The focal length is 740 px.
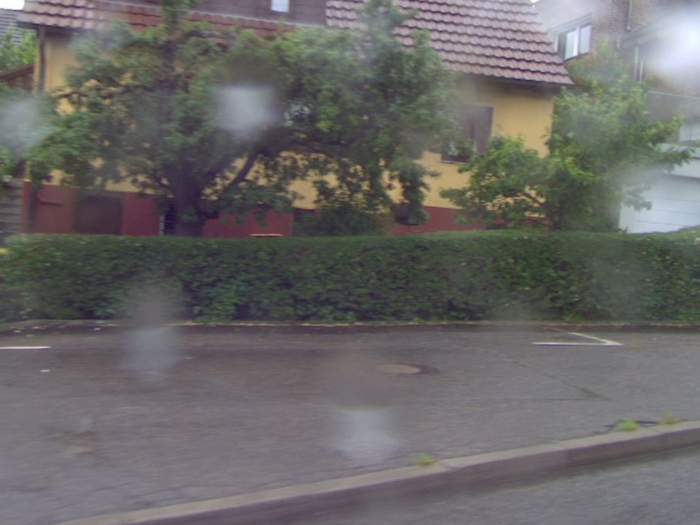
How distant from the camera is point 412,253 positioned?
11.1 m

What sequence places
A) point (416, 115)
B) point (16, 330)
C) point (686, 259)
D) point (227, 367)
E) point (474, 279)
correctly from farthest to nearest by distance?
point (686, 259) → point (474, 279) → point (227, 367) → point (16, 330) → point (416, 115)

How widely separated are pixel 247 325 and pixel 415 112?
3.71 meters

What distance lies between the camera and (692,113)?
23.2 meters

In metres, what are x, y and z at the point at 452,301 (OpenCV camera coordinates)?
(1.48, 0.54, 11.41)

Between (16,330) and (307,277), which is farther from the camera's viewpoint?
(307,277)

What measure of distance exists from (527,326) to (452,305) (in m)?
1.16

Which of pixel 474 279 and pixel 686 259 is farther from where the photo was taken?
pixel 686 259

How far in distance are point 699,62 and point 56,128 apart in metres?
19.9

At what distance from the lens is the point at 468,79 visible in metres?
14.9

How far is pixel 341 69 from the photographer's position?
353 inches

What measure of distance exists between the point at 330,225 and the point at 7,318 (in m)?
4.92

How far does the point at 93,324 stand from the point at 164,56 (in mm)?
3733

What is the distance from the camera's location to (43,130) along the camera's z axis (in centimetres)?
907

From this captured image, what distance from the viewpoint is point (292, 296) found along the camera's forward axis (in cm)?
1085

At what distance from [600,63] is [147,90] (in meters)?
10.1

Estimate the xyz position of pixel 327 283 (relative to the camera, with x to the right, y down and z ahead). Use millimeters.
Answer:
(-348, 289, 10916)

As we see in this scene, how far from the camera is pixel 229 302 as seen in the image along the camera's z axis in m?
10.5

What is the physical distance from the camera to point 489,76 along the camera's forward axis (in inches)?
584

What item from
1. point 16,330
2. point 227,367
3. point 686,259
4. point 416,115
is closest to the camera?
point 416,115

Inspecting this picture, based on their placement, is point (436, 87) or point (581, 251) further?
point (581, 251)

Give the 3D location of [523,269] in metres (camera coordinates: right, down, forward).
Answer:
(2.52, 0.09, 11.61)

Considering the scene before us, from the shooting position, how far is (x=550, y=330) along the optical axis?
33.8ft
